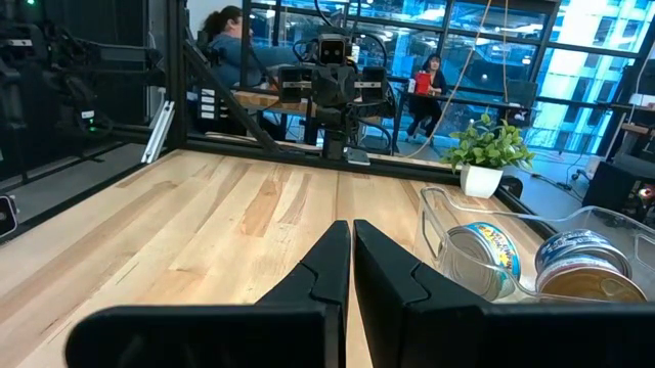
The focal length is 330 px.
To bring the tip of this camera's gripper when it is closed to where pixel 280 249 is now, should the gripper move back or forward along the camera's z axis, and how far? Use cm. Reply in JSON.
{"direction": "forward", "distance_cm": 32.1}

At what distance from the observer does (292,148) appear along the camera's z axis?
812 millimetres

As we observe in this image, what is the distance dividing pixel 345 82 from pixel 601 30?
5149 millimetres

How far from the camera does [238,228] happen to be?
0.47 m

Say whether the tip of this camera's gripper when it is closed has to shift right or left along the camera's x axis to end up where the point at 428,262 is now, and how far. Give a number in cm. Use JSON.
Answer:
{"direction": "right", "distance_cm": 12.6}

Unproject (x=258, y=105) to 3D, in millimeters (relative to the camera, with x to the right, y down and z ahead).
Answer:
(-333, -375, 1645)

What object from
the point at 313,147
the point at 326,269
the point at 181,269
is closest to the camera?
the point at 326,269

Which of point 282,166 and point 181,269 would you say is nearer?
point 181,269

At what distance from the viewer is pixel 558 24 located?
410.4cm

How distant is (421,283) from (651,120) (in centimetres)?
439.4

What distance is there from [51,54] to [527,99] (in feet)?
16.18

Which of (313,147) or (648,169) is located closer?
(313,147)

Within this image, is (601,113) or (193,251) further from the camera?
(601,113)

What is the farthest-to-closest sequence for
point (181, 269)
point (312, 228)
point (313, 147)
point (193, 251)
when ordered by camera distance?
point (313, 147) > point (312, 228) > point (193, 251) > point (181, 269)

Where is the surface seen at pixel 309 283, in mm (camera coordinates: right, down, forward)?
(-3, 20, 65)

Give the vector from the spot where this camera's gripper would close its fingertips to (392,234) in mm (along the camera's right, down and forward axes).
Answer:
(91, 62, 397)

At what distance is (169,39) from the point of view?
687 millimetres

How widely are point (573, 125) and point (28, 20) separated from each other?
537.4 centimetres

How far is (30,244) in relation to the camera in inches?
14.64

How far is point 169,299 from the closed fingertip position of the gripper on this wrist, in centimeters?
28.8

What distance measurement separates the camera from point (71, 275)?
1.101 ft

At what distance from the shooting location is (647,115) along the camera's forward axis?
3172 mm

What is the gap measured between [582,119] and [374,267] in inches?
215.80

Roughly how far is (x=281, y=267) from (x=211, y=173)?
330 millimetres

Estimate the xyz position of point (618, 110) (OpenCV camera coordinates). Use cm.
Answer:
(373.4, -90.0, 419.2)

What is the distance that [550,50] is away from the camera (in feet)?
13.70

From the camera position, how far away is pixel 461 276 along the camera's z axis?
0.34m
